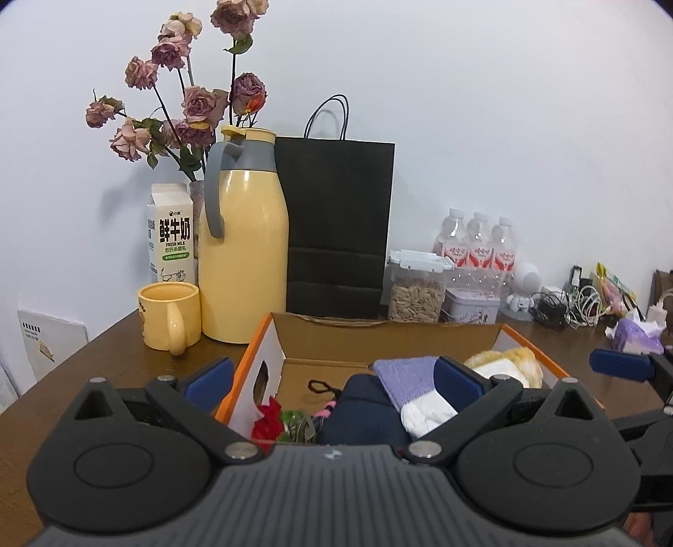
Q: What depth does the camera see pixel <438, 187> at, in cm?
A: Roughly 63.3 cm from the viewpoint.
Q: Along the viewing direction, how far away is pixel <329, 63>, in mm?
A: 560 mm or so.
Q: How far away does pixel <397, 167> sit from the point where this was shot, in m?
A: 0.623 m.
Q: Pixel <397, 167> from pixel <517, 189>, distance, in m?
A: It comes to 0.301 m.
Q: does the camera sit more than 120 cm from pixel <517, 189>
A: nope
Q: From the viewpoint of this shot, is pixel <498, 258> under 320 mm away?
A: nope
